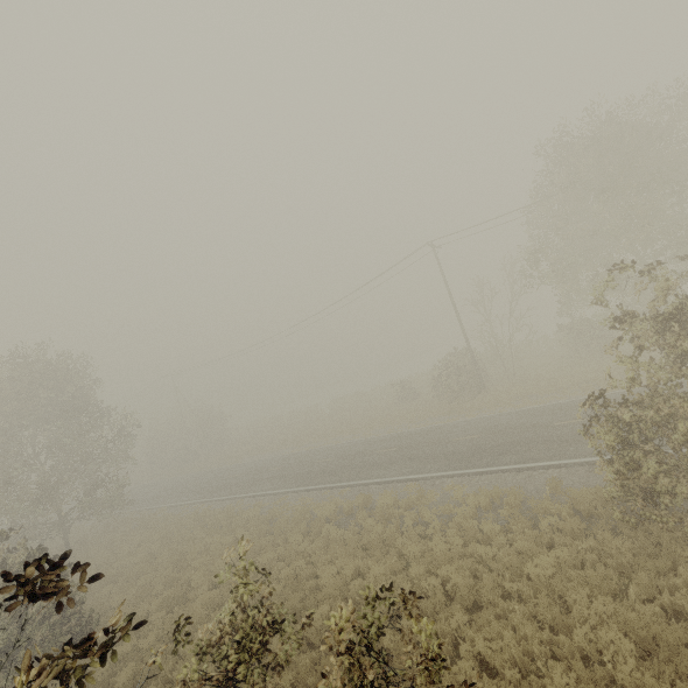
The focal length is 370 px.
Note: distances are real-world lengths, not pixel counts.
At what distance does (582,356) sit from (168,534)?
30391mm

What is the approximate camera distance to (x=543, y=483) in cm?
1284

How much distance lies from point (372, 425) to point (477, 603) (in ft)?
68.2

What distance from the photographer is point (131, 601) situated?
15420 millimetres

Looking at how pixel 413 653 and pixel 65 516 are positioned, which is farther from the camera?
pixel 65 516

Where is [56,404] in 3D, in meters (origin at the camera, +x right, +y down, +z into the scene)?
(-19.55, 4.13, 25.70)

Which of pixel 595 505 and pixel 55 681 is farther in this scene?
pixel 55 681

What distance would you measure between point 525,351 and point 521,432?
20.5 m

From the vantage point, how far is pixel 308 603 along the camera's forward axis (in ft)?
37.0

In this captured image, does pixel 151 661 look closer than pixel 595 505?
Yes

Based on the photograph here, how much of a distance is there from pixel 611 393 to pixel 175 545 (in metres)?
23.5

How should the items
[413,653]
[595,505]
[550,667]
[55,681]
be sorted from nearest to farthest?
[550,667] → [413,653] → [595,505] → [55,681]

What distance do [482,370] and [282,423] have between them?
29875mm

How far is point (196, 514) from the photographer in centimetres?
2262

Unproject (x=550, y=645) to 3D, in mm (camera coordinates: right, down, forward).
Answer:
(4028, 5866, 7304)

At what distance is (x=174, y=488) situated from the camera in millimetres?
34899

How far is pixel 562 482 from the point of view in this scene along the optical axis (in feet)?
38.4

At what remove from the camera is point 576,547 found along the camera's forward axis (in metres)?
8.99

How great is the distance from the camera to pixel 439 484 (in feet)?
51.7

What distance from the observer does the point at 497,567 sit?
981 centimetres

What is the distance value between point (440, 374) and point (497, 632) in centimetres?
2117

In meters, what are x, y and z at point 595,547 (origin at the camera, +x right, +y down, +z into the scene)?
(6.17, 5.00, 9.16)

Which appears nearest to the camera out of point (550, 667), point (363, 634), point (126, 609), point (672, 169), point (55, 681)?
point (363, 634)
